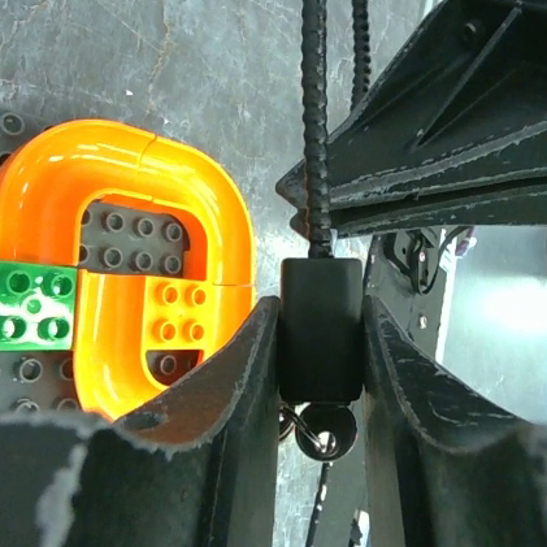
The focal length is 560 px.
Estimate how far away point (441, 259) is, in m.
0.52
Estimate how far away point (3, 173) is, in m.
0.20
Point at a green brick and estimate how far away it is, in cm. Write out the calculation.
Position in the image: (18, 312)
Edges: (17, 350), (22, 264)
Size in the image = √((22 − 17)² + (350 − 264)²) = 86 px
Physical size ≈ 3.0 cm
Distance from the camera = focal length × physical size / size in the image = 560 × 3.0 / 86 = 19.5 cm
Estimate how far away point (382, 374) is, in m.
0.10
